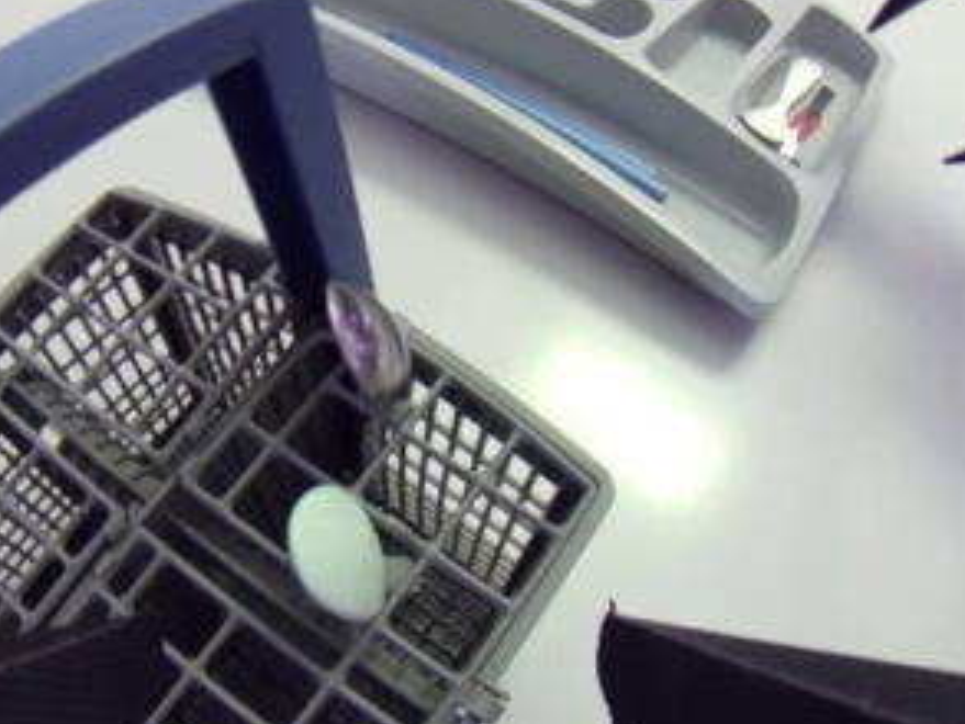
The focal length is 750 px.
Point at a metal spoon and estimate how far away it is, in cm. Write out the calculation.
Position in the image: (357, 324)
Edges: (353, 284), (391, 399)
Size in pixels = sqrt((391 - 353)^2 + (399 - 284)^2) = 121 px
Physical size ≈ 2.2 cm
Distance from the camera = focal length * physical size / size in pixels = 750 * 2.2 / 121 = 13.6 cm
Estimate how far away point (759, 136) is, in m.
0.332
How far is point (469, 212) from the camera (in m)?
0.329
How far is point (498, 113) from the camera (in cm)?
29.0
